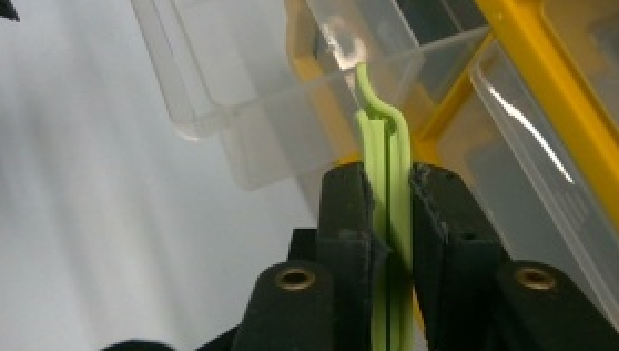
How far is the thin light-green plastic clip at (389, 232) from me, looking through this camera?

92 millimetres

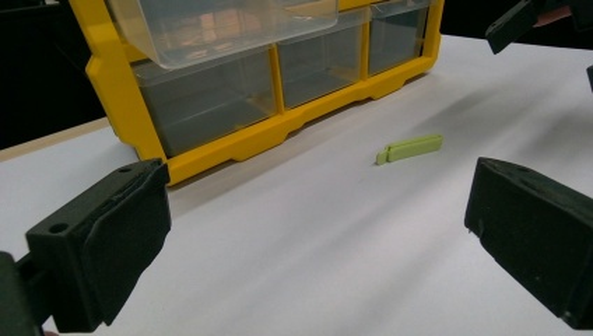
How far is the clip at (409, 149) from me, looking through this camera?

272 millimetres

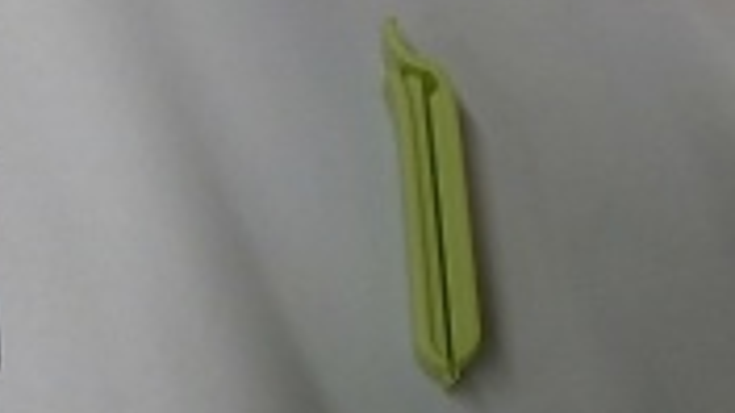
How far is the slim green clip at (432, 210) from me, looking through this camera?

155 millimetres

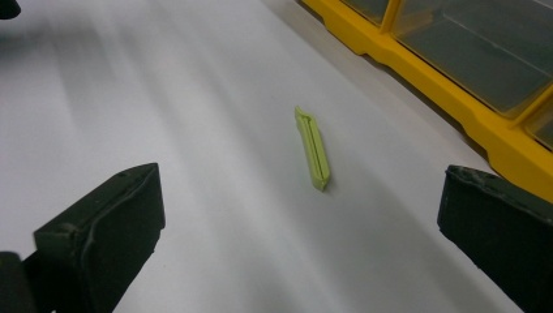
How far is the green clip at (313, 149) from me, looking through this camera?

187 millimetres

